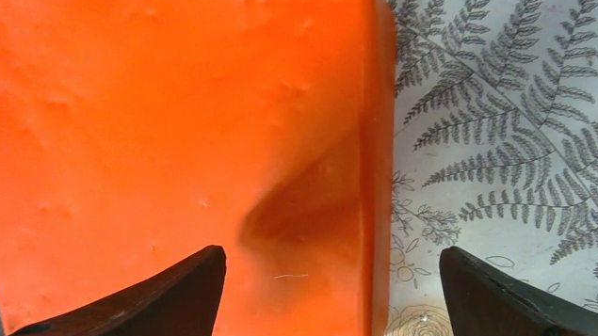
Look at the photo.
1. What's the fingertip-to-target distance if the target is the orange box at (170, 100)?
About 81 millimetres
